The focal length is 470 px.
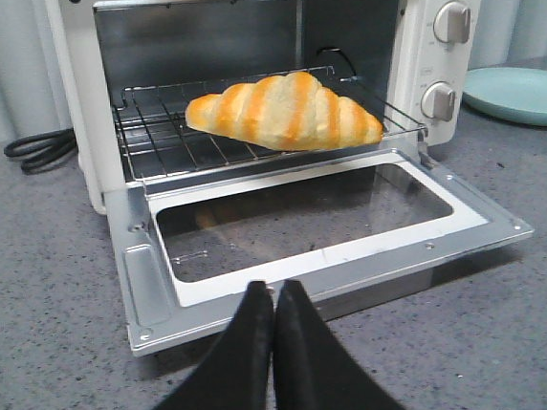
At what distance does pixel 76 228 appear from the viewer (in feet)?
1.375

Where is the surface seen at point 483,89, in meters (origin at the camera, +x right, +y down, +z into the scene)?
(0.306, -0.169, 0.685)

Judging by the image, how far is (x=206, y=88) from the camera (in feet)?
1.828

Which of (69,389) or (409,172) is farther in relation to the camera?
(409,172)

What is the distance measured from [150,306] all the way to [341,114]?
0.633ft

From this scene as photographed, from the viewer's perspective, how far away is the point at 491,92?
2.224 ft

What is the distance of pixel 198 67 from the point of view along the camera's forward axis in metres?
0.551

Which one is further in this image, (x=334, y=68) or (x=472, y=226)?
(x=334, y=68)

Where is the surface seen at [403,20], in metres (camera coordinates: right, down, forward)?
(0.115, -0.164, 0.414)

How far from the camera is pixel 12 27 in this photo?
52.7 cm

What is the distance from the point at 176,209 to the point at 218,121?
0.257ft

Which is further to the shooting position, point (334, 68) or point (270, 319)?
point (334, 68)

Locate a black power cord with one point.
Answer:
[39,149]

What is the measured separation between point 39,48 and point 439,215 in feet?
1.568

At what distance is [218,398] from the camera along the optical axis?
0.068 metres

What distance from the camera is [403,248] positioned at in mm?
328

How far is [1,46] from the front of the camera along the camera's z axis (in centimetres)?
53.4

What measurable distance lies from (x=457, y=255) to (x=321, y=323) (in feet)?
0.851

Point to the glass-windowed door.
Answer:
(313, 227)
